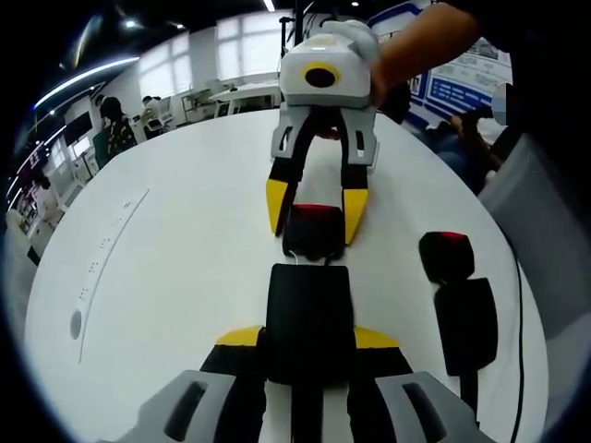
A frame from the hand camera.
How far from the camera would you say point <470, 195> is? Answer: Roughly 24.1 cm.
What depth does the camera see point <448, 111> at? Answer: Close to 118.1 cm.
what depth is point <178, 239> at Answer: Roughly 18.0 cm from the viewpoint.
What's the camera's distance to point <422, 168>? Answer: 28.1 cm or so.
